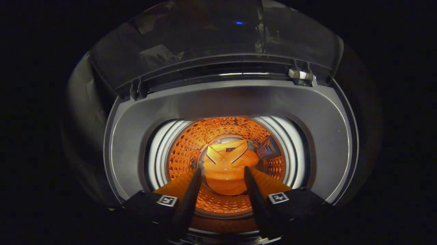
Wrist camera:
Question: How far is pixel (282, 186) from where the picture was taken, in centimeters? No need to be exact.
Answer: 7 centimeters

